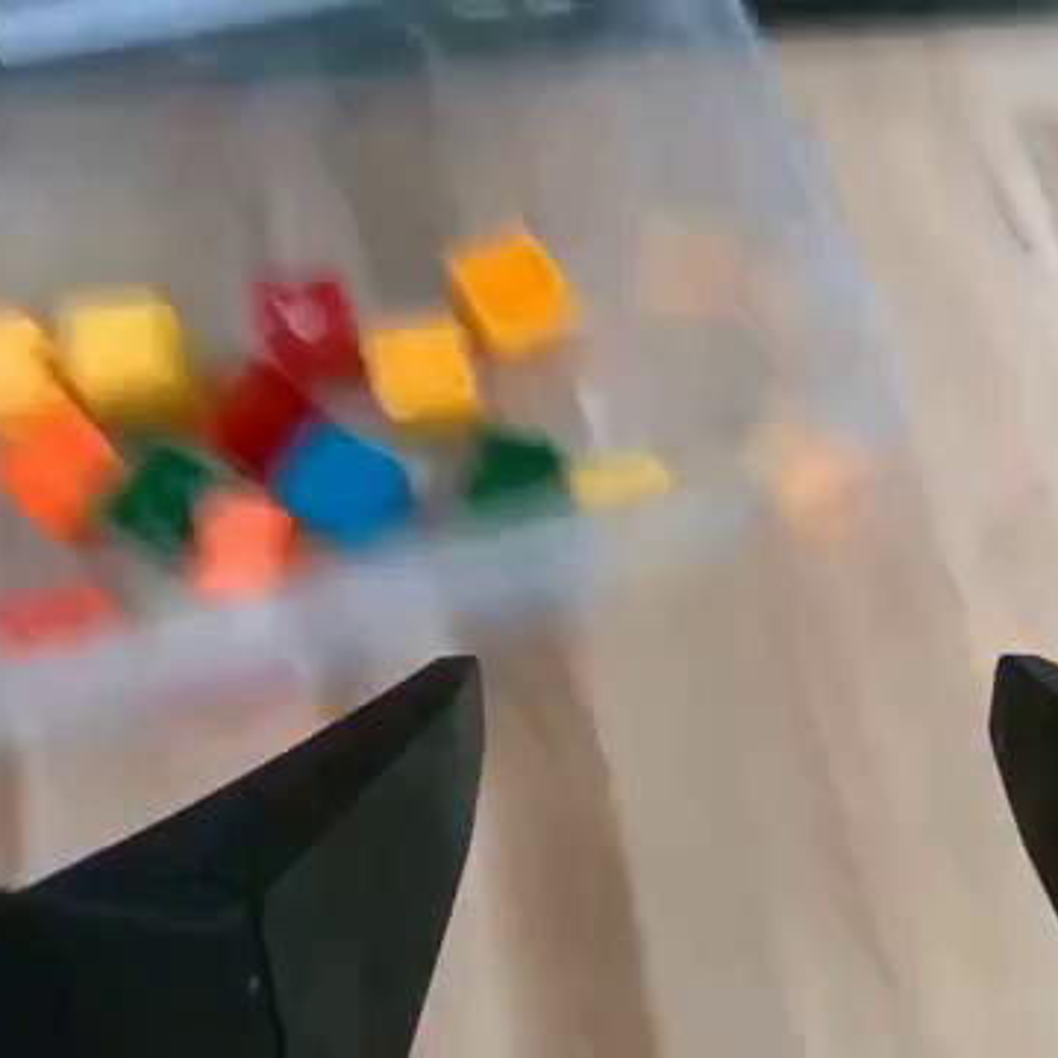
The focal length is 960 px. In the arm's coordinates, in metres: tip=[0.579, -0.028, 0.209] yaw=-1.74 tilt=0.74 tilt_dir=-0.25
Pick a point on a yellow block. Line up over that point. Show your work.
Yellow block: at (10, 392)
Where the gripper would land: (642, 832)
Error right in the image ≈ -0.199 m
Error up in the image ≈ 0.124 m
Image right, in the arm's axes = (cos(yaw), sin(yaw)) = (cos(-1.74), sin(-1.74)) = (-0.168, -0.986)
Image up, in the arm's axes = (-sin(yaw), cos(yaw)) = (0.986, -0.168)
Move = error right · image right + error up · image up = -0.199 · (-0.168, -0.986) + 0.124 · (0.986, -0.168) = (0.156, 0.175) m
Target = tip + move = (0.579, -0.028) + (0.156, 0.175) = (0.735, 0.147) m
Length of the move = √(0.156² + 0.175²) = 0.234 m
Lined up before moving (within 0.02 m)? 0.234 ≥ 0.02, so no
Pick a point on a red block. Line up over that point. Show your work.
Red block: at (304, 310)
Where the gripper would land: (642, 832)
Error right in the image ≈ -0.122 m
Error up in the image ≈ 0.172 m
Image right, in the arm's axes = (cos(yaw), sin(yaw)) = (cos(-1.74), sin(-1.74)) = (-0.168, -0.986)
Image up, in the arm's axes = (-sin(yaw), cos(yaw)) = (0.986, -0.168)
Move = error right · image right + error up · image up = -0.122 · (-0.168, -0.986) + 0.172 · (0.986, -0.168) = (0.190, 0.091) m
Target = tip + move = (0.579, -0.028) + (0.190, 0.091) = (0.769, 0.063) m
Length of the move = √(0.190² + 0.091²) = 0.211 m
Lined up before moving (within 0.02 m)? 0.211 ≥ 0.02, so no
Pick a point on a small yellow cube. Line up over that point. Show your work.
Small yellow cube: at (506, 277)
Where the gripper would land: (642, 832)
Error right in the image ≈ -0.052 m
Error up in the image ≈ 0.189 m
Image right, in the arm's axes = (cos(yaw), sin(yaw)) = (cos(-1.74), sin(-1.74)) = (-0.168, -0.986)
Image up, in the arm's axes = (-sin(yaw), cos(yaw)) = (0.986, -0.168)
Move = error right · image right + error up · image up = -0.052 · (-0.168, -0.986) + 0.189 · (0.986, -0.168) = (0.195, 0.020) m
Target = tip + move = (0.579, -0.028) + (0.195, 0.020) = (0.774, -0.008) m
Length of the move = √(0.195² + 0.020²) = 0.196 m
Lined up before moving (within 0.02 m)? 0.196 ≥ 0.02, so no
